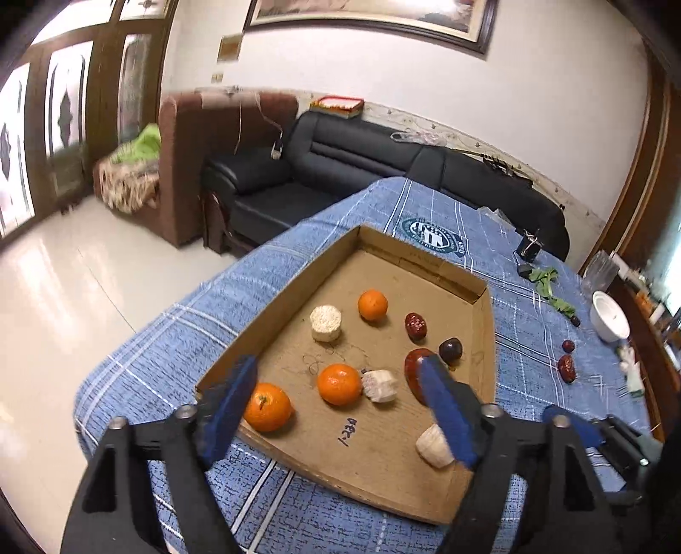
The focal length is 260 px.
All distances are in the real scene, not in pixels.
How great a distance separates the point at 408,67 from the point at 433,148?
1.998 feet

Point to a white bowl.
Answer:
[610,321]

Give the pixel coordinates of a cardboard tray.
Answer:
[273, 298]

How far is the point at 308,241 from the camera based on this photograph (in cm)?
34.6

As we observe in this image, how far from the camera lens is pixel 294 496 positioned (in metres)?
0.123

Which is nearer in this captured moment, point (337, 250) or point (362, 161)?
point (337, 250)

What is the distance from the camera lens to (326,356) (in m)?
0.224

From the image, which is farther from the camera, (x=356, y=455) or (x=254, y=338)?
(x=254, y=338)

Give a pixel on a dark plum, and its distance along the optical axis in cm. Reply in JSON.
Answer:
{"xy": [450, 350], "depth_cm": 24.1}

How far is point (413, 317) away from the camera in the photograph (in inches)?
10.26

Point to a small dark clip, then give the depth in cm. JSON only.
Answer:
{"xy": [528, 249], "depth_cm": 51.4}

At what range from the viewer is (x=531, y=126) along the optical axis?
1.019 m

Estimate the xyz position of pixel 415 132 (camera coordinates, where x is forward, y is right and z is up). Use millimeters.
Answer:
(1287, 441, 896)

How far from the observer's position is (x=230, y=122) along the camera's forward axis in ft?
3.732

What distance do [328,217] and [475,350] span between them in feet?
0.970

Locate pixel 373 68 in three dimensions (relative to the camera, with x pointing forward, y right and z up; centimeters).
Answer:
(124.0, 21.8, 140.2)

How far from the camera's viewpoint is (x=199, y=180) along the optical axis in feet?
3.994

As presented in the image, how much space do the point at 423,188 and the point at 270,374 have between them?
65.6cm

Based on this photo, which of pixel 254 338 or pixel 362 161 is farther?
pixel 362 161

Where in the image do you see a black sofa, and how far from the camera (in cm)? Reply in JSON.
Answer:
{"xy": [383, 157], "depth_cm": 130.4}

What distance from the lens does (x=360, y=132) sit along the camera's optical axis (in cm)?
131.0

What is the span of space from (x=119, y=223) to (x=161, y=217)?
0.658m
